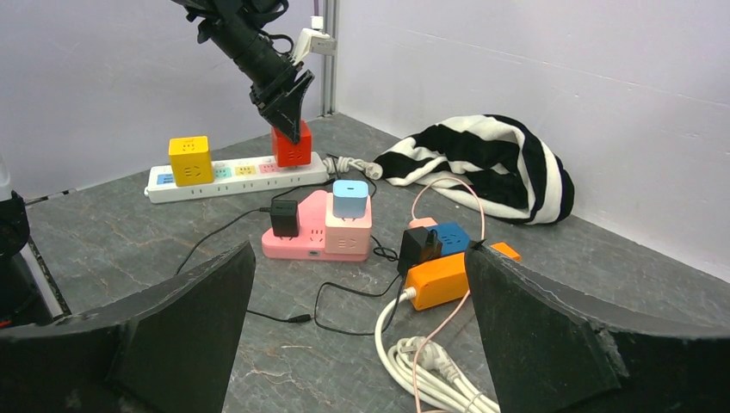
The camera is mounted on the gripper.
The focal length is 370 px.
the spot at (329,171) depth (centimetres): 72.1
depth reading for the spot at (137,395) (centimetres): 7.2
depth reading for the spot at (329,18) (centimetres): 92.7
which nearer the spot at (628,196) or the spot at (283,309): spot at (283,309)
the spot at (322,353) vs the spot at (590,115) nearer: spot at (322,353)
